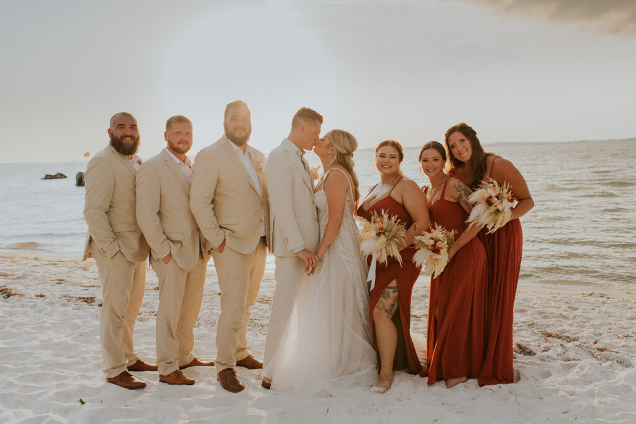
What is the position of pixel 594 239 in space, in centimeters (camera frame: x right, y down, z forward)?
(982, 97, 1483)

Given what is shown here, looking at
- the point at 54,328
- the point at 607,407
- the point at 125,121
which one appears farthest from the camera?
the point at 54,328

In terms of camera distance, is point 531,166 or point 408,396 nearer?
point 408,396

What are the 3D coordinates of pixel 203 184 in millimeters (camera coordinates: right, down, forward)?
(-1144, -273, 4172)

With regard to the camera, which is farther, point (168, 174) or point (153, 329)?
point (153, 329)

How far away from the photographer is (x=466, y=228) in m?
4.26

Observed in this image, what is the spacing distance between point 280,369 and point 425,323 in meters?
3.28

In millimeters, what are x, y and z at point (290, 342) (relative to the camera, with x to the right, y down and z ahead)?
(-279, 1346, 4312)

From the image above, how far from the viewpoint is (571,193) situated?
85.9 feet

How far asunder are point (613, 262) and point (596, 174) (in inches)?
1095

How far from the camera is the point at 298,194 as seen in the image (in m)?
4.28

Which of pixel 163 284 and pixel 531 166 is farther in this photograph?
pixel 531 166

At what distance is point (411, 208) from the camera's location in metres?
4.25

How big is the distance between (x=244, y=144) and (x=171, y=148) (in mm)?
756

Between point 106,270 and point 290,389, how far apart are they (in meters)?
2.19

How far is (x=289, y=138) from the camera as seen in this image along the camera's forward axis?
4387 mm

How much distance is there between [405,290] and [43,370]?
159 inches

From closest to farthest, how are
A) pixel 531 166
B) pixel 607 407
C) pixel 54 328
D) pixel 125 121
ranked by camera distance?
pixel 607 407 < pixel 125 121 < pixel 54 328 < pixel 531 166

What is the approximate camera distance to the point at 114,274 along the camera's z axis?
4.17m

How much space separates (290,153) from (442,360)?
2586mm

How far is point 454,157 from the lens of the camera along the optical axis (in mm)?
4555

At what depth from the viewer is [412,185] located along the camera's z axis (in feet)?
13.9

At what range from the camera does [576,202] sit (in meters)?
23.1
